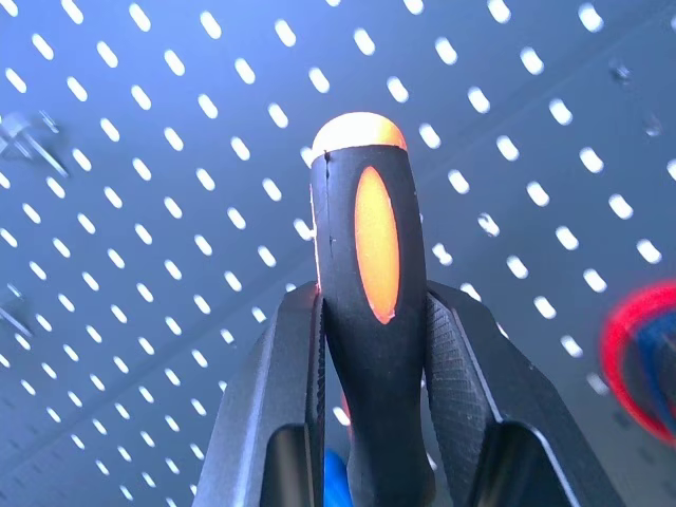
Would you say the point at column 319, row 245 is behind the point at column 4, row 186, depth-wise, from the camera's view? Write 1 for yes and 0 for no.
0
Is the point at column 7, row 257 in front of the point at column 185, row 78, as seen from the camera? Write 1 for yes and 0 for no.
0
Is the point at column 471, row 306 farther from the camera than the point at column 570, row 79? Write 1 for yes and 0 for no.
0
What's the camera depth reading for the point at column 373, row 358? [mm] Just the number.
82
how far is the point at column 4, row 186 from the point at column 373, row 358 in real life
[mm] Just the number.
206
